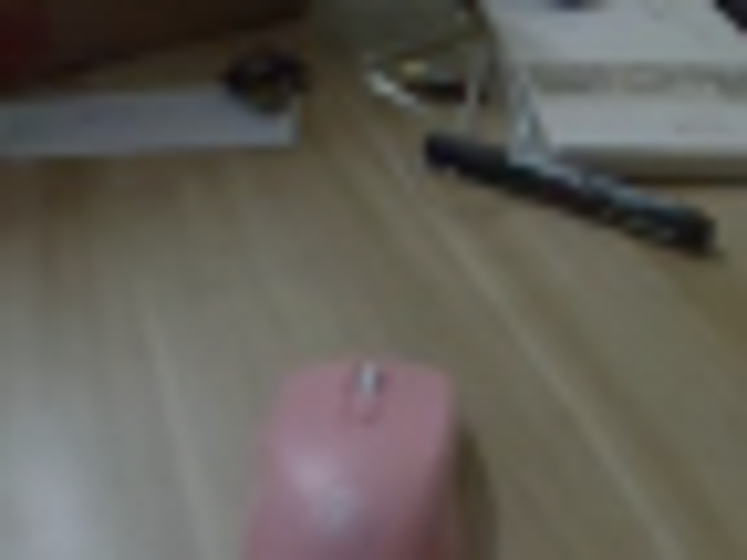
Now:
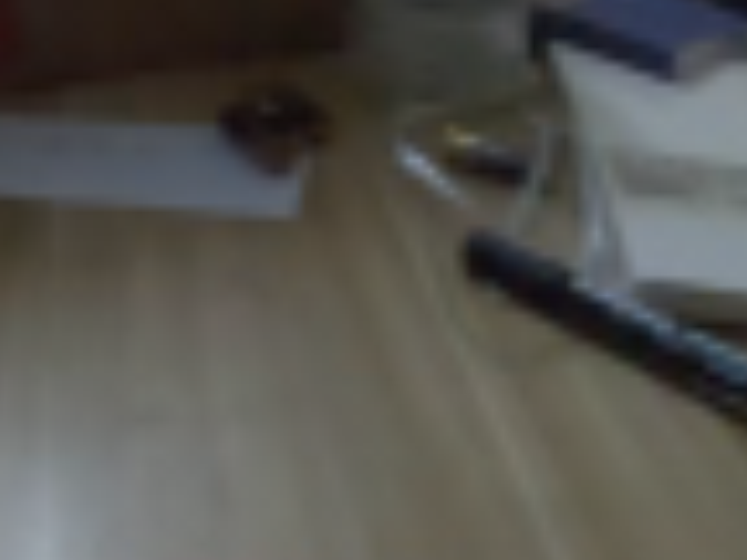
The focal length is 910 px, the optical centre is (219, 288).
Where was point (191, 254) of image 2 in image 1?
[222, 177]
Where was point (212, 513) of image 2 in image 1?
[278, 335]
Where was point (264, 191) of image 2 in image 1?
[266, 127]
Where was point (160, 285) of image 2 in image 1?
[204, 201]
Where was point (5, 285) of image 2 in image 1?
[85, 217]
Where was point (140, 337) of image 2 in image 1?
[198, 236]
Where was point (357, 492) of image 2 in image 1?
[375, 309]
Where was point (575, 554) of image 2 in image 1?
[533, 329]
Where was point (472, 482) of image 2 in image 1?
[453, 294]
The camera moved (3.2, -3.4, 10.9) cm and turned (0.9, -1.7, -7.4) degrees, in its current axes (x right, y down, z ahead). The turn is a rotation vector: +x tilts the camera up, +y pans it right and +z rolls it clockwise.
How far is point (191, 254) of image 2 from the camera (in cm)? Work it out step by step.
In image 1: (222, 177)
Lens distortion: small
Corrected for the turn = (222, 177) rotated by (-0.9, 1.7, 7.4) degrees = (262, 194)
Shift in x = 262 - 191 = 71 px
Pixels from centre = 262 - 219 = 43 px
Depth = (focal length × move right - pixels from centre × move ahead) / shift = (910 × 3.2 - 43 × 10.9) / 71 = (2912 - 468.7) / 71 = 2443.3 / 71 = 34.4 cm
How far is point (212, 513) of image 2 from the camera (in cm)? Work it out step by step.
In image 1: (278, 335)
Lens distortion: small
Corrected for the turn = (278, 335) rotated by (-0.9, 1.7, 7.4) degrees = (298, 358)
Shift in y = 358 - 513 = -155 px
Pixels from centre = 358 - 288 = 70 px
Depth = (focal length × move down - pixels from centre × move ahead) / shift = (910 × (-3.4) - 70 × 10.9) / (-155) = (-3094 - 763) / (-155) = -3857 / (-155) = 24.9 cm
